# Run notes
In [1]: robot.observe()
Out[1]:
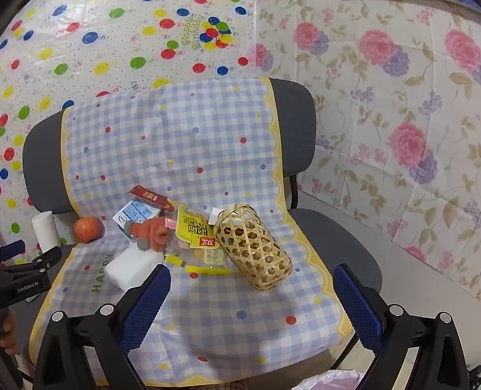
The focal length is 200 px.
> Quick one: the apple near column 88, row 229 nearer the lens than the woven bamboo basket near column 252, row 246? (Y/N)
N
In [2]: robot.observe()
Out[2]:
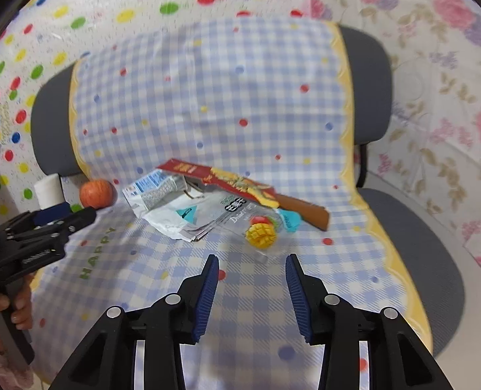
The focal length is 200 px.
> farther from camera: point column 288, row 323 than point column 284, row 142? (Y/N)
N
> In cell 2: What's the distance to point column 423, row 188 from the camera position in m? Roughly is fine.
around 0.35 metres
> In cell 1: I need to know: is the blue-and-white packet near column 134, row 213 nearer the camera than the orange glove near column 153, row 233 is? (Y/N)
N
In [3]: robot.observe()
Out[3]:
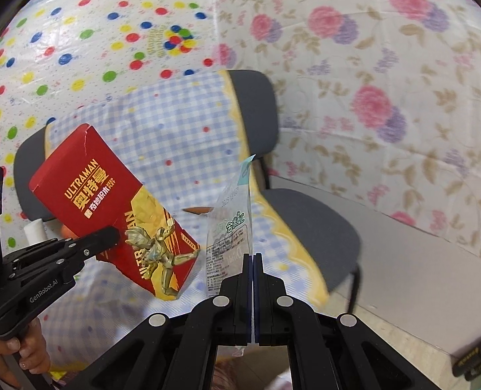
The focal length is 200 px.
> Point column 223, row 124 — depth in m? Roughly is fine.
around 0.51 metres
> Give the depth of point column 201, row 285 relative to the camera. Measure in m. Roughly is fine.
around 0.26 metres
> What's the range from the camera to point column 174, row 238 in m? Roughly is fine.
around 0.22 metres
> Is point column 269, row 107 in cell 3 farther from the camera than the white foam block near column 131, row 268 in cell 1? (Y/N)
Y
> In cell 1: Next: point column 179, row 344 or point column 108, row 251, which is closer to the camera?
point column 179, row 344
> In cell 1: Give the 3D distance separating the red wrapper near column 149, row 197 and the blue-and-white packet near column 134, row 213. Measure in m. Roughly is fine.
around 0.05 metres
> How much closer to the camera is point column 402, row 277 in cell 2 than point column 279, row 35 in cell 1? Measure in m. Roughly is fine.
0.41 metres
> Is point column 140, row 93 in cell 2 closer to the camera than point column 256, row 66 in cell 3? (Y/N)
Y
